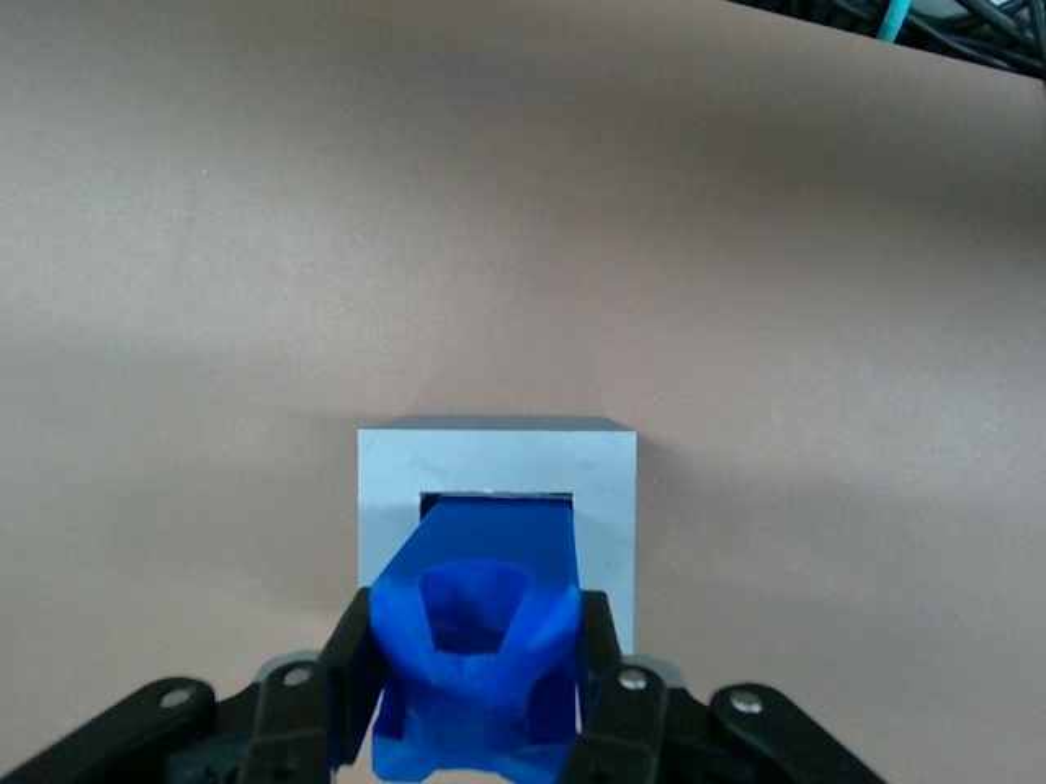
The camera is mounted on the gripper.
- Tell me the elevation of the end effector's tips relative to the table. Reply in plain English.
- I'd estimate 12.8 cm.
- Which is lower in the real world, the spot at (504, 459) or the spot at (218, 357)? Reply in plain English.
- It's the spot at (218, 357).
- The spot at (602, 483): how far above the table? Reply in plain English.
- Its height is 7.8 cm.
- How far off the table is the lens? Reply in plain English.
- It's 28.2 cm up.
